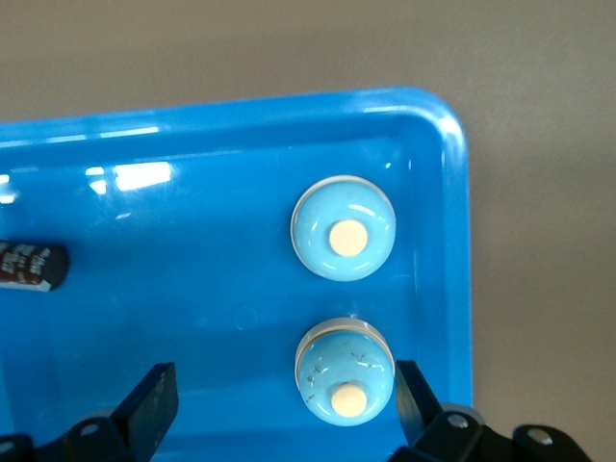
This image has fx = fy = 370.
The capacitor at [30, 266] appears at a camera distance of 211 millimetres.
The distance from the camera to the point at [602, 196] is 234 millimetres.
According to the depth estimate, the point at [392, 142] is 228 millimetres from the camera.
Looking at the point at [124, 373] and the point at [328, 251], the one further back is the point at [124, 373].
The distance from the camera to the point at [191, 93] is 229 millimetres.
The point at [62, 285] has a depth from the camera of 245 millimetres.
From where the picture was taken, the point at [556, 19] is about 220 millimetres away.
